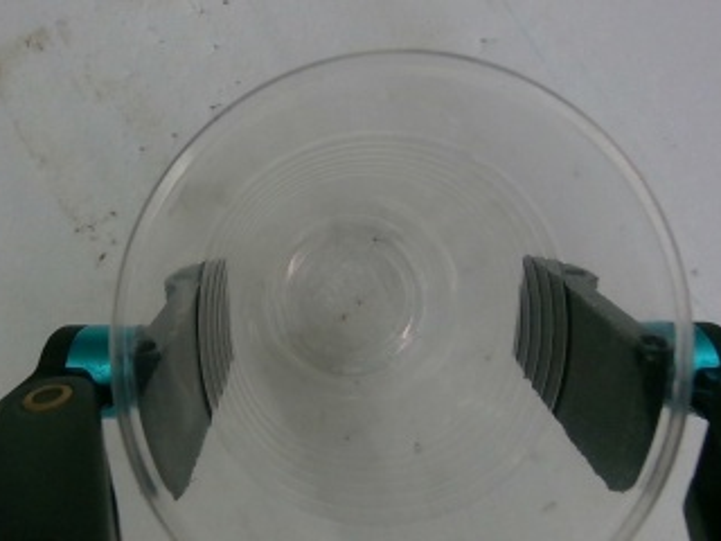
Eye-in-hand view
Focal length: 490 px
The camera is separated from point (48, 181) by 145 mm.
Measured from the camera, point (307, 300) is 145 mm away.
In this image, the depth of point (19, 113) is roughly 146 mm.
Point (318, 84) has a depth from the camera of 153 mm.
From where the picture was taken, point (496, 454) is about 155 mm away.
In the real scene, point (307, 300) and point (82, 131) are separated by 89 mm, point to point.
